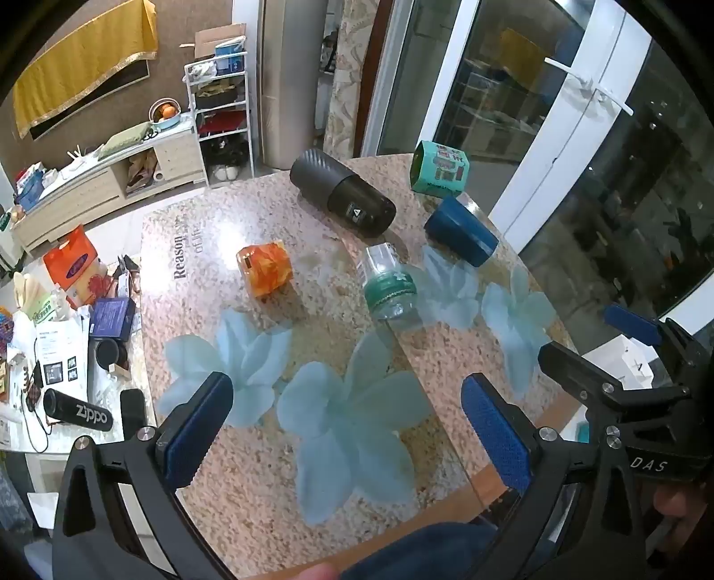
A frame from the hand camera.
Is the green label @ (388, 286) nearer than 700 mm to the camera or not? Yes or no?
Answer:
yes
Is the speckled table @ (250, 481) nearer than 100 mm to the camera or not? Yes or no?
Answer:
no
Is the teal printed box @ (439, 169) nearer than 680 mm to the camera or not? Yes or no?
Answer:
yes
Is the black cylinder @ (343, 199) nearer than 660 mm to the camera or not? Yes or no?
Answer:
yes
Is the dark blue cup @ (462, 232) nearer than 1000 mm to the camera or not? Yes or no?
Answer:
yes
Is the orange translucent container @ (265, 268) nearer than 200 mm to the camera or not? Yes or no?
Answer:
no
